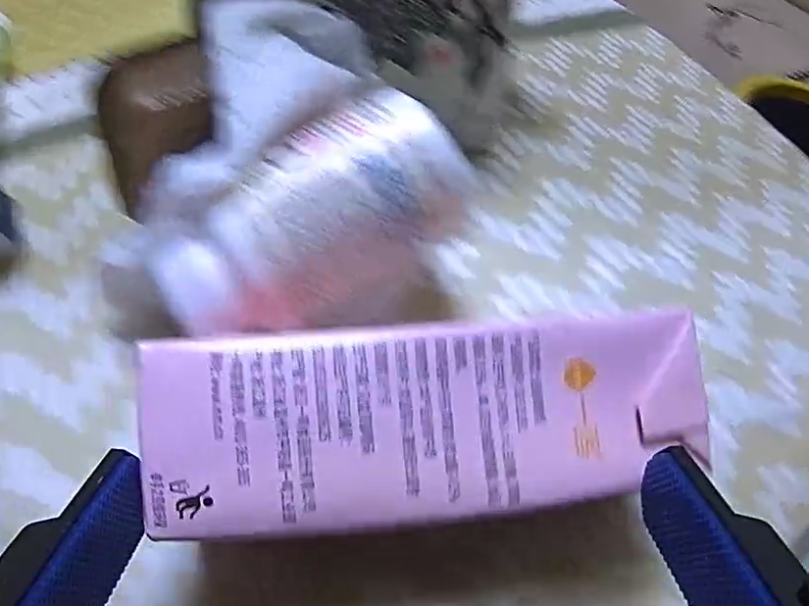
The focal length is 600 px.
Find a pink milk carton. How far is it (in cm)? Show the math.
Position in the image: (426, 422)
Opposite edges: (415, 324), (429, 523)
Apparent size = sqrt((429 - 415)**2 + (523 - 324)**2) = 199 px
Real size ~ 3.8 cm
Distance = focal length * real size / apparent size = 600 * 3.8 / 199 = 11.5 cm
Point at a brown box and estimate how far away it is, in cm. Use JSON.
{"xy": [156, 108], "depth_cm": 15.8}
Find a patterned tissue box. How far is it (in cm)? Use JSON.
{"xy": [396, 10], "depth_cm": 19.7}
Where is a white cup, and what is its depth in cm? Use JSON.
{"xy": [318, 206], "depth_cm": 14.8}
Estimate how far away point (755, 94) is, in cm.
42.7
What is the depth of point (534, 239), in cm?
22.1
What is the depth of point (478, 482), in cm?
10.8
